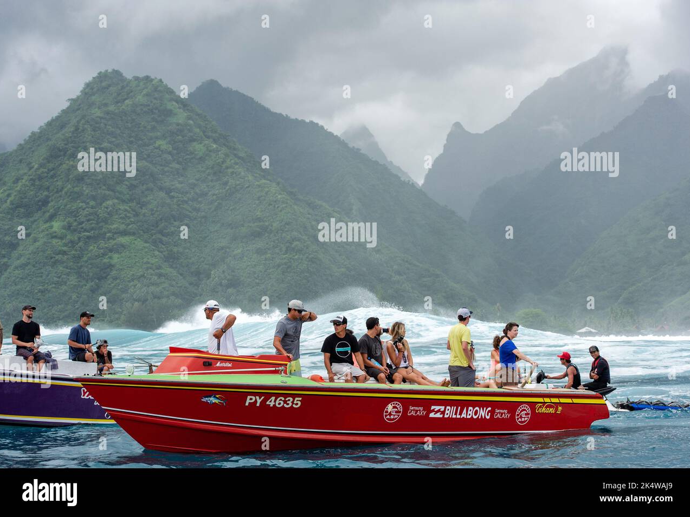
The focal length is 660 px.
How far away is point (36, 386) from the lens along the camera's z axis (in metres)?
11.2

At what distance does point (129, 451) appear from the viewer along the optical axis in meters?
9.30

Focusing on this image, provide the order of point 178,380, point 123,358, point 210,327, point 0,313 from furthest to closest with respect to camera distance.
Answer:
point 0,313 > point 123,358 > point 210,327 > point 178,380

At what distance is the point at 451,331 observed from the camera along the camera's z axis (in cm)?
1007

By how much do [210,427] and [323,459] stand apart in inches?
60.3

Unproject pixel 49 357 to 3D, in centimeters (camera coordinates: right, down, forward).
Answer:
(-517, 174, 1160)

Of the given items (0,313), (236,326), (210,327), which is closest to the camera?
(210,327)

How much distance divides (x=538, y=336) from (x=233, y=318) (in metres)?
36.6

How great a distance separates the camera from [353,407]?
29.3 ft

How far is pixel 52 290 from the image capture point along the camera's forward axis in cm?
7713

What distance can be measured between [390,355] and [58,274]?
251 feet

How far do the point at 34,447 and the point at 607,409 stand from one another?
30.0 ft

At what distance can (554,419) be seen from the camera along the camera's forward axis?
34.6 ft

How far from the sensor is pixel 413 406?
30.3ft

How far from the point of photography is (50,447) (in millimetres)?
9821

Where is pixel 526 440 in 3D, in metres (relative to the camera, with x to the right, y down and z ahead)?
(2.74, 2.76, 10.01)

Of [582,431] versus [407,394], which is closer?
[407,394]

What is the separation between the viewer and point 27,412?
11223 millimetres

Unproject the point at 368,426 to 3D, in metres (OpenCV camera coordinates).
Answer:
(0.33, 2.31, 9.05)

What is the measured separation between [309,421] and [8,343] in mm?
51418

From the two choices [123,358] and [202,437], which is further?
[123,358]

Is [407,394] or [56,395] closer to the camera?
[407,394]

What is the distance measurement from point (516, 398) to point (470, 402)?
864 mm
